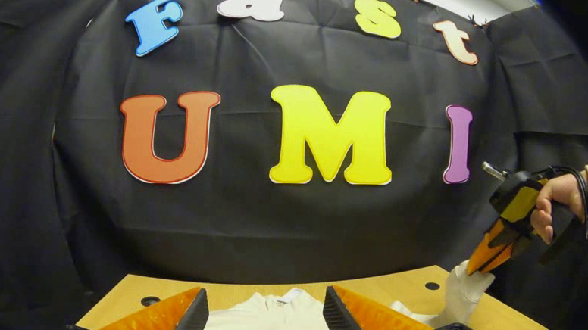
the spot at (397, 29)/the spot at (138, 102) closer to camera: The spot at (138, 102)
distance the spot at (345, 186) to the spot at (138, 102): 0.662 meters
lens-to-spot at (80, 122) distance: 0.522 meters
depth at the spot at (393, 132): 0.680 meters
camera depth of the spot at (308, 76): 0.652 meters
